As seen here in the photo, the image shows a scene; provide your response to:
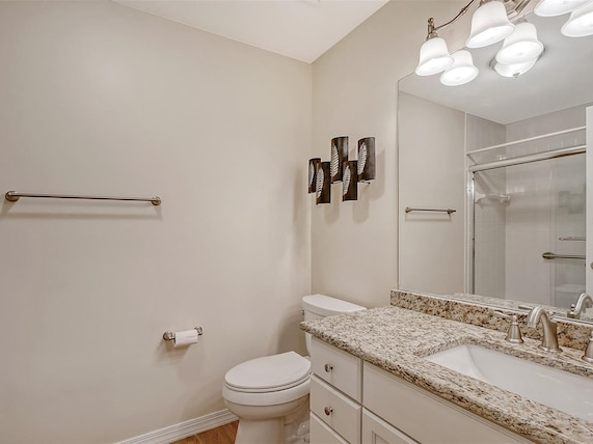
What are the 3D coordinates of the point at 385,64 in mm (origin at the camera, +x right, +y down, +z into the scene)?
(476, -840, 1687)

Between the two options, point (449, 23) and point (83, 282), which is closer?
point (449, 23)

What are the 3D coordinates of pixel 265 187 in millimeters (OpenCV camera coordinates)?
(-209, -232, 2116)

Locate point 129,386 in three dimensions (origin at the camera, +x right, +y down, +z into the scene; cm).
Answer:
(-89, 88, 169)

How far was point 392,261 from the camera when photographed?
1647 millimetres

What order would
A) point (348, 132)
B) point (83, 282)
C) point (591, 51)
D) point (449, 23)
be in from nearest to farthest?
point (591, 51)
point (449, 23)
point (83, 282)
point (348, 132)

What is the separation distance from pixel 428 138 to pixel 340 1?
0.88 meters

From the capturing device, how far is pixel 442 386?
748mm

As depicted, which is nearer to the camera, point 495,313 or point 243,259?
point 495,313

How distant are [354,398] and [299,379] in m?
0.63

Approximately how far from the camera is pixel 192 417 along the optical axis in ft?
6.08

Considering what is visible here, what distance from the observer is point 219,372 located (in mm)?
1939

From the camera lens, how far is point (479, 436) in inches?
27.4

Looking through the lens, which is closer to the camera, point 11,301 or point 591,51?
point 591,51

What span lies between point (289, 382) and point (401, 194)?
1084mm

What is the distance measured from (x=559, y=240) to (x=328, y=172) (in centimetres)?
121

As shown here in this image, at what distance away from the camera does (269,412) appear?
4.91ft

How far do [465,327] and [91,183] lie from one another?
6.04ft

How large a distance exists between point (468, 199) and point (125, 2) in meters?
2.00

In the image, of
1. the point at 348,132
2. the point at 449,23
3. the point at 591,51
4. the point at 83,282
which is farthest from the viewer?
the point at 348,132

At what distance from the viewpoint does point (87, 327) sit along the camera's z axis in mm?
1593

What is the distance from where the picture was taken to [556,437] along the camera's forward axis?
57 cm

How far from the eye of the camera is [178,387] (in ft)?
5.95
